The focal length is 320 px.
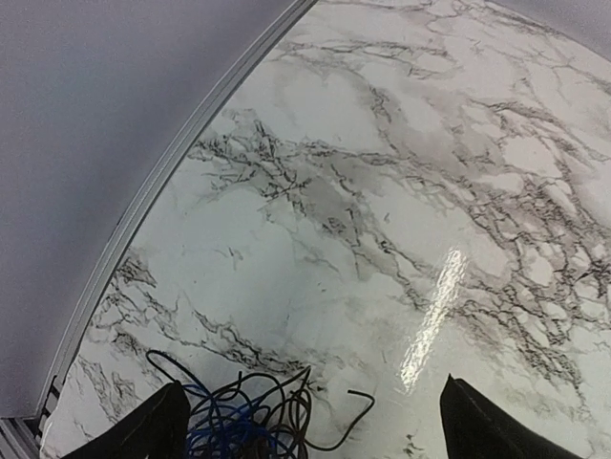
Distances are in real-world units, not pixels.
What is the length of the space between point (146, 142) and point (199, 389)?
230 mm

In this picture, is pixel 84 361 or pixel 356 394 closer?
pixel 356 394

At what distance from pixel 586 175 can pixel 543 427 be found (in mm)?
211

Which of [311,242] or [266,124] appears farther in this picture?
[266,124]

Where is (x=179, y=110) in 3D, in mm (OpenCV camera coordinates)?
(-135, -128, 294)

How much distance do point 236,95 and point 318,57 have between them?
87 mm

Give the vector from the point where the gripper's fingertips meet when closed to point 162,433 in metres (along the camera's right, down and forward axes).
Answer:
(-0.044, 0.004, -0.018)

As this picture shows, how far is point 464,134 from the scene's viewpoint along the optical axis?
23.4 cm

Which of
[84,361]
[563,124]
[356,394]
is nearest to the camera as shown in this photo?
[356,394]

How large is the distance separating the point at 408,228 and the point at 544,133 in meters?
0.168

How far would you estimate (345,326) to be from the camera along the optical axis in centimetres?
19.8

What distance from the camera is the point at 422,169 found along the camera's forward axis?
0.228 m

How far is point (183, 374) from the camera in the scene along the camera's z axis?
19.8 cm

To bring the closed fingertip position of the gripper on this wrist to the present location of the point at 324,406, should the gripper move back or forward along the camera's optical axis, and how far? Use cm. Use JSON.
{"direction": "forward", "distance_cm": 8.9}

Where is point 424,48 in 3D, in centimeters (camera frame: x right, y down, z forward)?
(11.3, -18.8, 27.2)

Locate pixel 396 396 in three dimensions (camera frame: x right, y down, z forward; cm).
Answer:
(5.3, 9.9, 17.9)

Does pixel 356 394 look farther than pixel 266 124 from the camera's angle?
No

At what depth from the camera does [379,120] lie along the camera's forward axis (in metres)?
0.246

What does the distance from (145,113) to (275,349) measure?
0.242 meters

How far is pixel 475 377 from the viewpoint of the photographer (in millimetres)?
176

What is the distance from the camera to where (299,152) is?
244 mm

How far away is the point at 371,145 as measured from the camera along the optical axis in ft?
0.783

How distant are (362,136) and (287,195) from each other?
0.075m

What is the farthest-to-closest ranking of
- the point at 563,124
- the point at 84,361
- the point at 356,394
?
1. the point at 563,124
2. the point at 84,361
3. the point at 356,394

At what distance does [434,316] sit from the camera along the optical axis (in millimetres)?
193

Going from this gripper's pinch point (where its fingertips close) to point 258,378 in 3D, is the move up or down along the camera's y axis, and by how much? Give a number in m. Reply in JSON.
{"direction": "down", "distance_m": 0.038}

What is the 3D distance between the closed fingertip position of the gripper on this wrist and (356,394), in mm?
104
